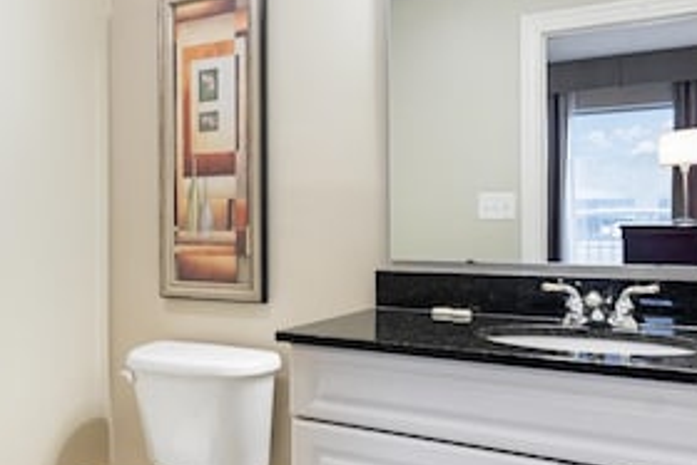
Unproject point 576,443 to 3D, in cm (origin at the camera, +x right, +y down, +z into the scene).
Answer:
(38, 36, 143)

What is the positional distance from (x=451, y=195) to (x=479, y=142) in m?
0.15

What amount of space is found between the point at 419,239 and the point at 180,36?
1002 mm

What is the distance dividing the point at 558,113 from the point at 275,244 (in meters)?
0.85

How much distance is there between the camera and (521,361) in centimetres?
143

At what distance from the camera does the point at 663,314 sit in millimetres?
1899

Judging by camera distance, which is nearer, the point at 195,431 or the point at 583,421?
the point at 583,421

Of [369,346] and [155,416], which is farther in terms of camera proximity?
[155,416]

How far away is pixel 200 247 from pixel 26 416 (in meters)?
0.74

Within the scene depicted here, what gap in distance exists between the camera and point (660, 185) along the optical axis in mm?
1901

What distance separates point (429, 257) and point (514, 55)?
1.83 feet

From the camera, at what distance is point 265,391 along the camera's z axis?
7.02 ft

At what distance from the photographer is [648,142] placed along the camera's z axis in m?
1.90

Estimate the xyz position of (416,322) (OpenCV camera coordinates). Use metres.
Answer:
(0.15, 0.21, 1.92)

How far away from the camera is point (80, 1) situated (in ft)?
7.87

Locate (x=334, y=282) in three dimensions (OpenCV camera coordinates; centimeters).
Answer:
(-5, 14, 221)

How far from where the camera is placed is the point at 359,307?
7.17 feet

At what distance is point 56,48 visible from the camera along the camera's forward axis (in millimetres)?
2297

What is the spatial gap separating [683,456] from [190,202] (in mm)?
1514

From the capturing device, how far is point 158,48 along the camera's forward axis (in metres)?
2.43

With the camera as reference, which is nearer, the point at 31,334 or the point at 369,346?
the point at 369,346
